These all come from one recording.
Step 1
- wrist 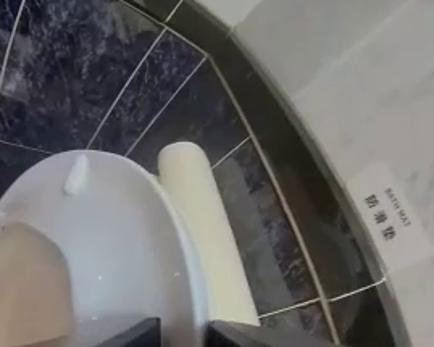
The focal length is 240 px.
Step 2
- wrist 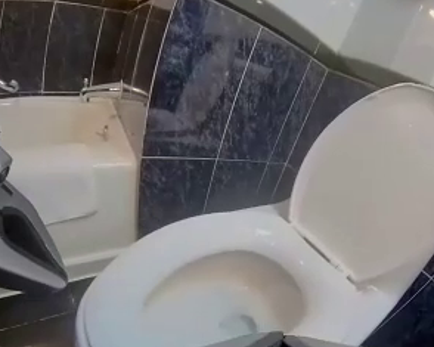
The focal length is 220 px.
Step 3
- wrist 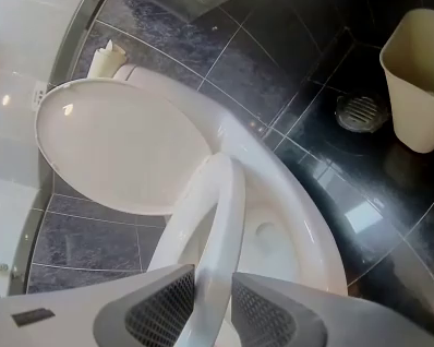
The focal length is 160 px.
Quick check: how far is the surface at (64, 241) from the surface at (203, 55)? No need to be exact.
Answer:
About 33 inches, straight-line.
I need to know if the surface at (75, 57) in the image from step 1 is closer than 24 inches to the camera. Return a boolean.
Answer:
true
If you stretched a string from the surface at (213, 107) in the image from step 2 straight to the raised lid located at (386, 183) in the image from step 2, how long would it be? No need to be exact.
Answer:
Close to 19 inches.
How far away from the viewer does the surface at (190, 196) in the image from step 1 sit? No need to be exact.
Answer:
It's about 12 inches away.
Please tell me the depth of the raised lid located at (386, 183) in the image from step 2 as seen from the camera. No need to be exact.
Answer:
It's about 15 inches away.
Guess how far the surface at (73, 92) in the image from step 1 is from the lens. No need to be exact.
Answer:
17 inches, roughly.
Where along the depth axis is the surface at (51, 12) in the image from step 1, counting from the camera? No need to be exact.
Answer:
Around 12 inches.
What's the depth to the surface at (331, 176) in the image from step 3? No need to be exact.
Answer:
The depth is 21 inches.
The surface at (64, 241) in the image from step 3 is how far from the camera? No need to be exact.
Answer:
Maybe 17 inches.
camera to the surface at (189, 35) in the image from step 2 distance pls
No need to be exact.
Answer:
20 inches.
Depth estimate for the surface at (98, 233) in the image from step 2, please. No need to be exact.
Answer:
About 27 inches from the camera.
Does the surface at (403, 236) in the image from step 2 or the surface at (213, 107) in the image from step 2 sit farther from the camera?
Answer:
It's the surface at (213, 107) in the image from step 2.
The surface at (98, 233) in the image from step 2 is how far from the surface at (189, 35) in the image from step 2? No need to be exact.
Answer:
About 24 inches, straight-line.
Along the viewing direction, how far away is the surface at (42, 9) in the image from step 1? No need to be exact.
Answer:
Estimated at 12 inches.
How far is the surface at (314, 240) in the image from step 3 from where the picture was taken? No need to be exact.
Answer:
The camera is 8 inches from the surface at (314, 240) in the image from step 3.
